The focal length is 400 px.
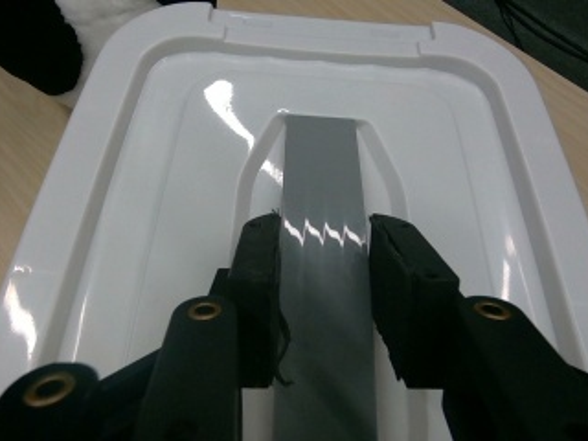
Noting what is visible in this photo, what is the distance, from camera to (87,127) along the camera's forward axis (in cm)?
16.9

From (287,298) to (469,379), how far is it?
0.160 ft

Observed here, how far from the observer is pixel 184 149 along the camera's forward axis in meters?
0.18

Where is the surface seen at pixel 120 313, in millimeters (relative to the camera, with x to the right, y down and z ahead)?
(-58, 31, 133)

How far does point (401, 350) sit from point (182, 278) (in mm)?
88

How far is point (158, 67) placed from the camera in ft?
0.63

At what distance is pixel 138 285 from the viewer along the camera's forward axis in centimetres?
14.2

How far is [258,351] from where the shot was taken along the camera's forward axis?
80mm

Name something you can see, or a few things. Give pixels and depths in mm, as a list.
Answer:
- grey handle strip (324, 184): 136 mm

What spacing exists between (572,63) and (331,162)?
1.60m

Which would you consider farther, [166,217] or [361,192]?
[166,217]

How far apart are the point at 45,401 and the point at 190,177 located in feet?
0.40

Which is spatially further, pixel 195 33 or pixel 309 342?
pixel 195 33

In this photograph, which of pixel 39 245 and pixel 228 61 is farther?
pixel 228 61

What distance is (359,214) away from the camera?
0.415ft

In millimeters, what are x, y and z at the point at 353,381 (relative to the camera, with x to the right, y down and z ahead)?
(14, 38, 93)

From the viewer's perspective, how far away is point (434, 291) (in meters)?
0.08

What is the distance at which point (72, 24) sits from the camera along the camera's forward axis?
0.759ft
